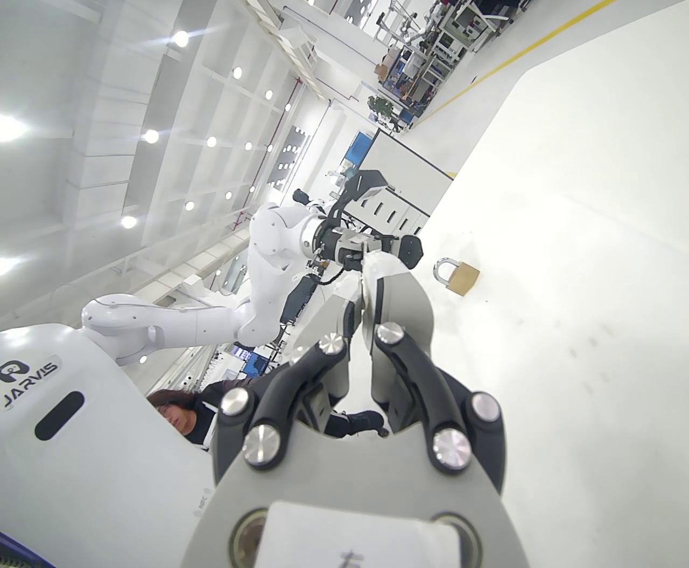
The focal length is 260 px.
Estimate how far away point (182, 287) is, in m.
4.622
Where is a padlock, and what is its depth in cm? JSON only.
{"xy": [465, 275], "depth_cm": 36.2}
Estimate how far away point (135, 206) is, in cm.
340.3
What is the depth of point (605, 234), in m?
0.219
